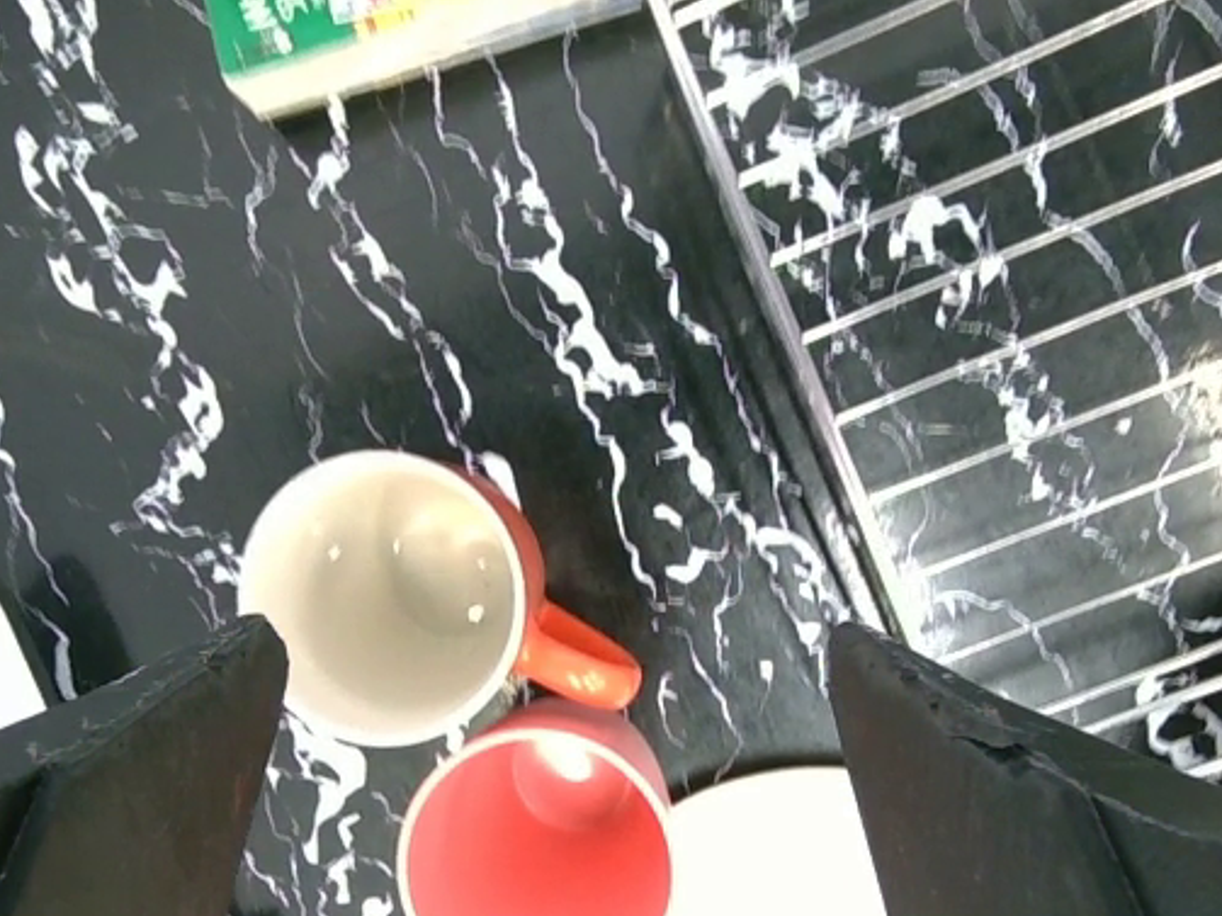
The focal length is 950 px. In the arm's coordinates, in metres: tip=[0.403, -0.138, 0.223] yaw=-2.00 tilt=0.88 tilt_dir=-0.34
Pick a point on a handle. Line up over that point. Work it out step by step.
Handle: at (569, 657)
Going straight down, the gripper lands at: (623, 572)
Gap right in the image ≈ -0.011 m
Gap up in the image ≈ -0.021 m
Image right, in the arm's axes = (cos(yaw), sin(yaw)) = (cos(-2.00), sin(-2.00)) = (-0.416, -0.909)
Image up, in the arm's axes = (-sin(yaw), cos(yaw)) = (0.909, -0.416)
Move = gap right × image right + gap up × image up = -0.011 × (-0.416, -0.909) + (-0.021) × (0.909, -0.416) = (-0.015, 0.019) m
Goal = tip + move = (0.403, -0.138) + (-0.015, 0.019) = (0.388, -0.119) m
Distance to move = √((-0.015)² + 0.019²) = 0.024 m
Already lined up (within 0.02 m)? 0.024 ≥ 0.02, so no
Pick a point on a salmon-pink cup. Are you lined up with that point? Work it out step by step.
Salmon-pink cup: at (535, 868)
Going straight down, the gripper lands at: (623, 572)
Gap right in the image ≈ -0.027 m
Gap up in the image ≈ -0.099 m
Image right, in the arm's axes = (cos(yaw), sin(yaw)) = (cos(-2.00), sin(-2.00)) = (-0.416, -0.909)
Image up, in the arm's axes = (-sin(yaw), cos(yaw)) = (0.909, -0.416)
Move = gap right × image right + gap up × image up = -0.027 × (-0.416, -0.909) + (-0.099) × (0.909, -0.416) = (-0.079, 0.066) m
Goal = tip + move = (0.403, -0.138) + (-0.079, 0.066) = (0.324, -0.072) m
Distance to move = √((-0.079)² + 0.066²) = 0.103 m
Lined up (within 0.02 m)? 0.103 ≥ 0.02, so no
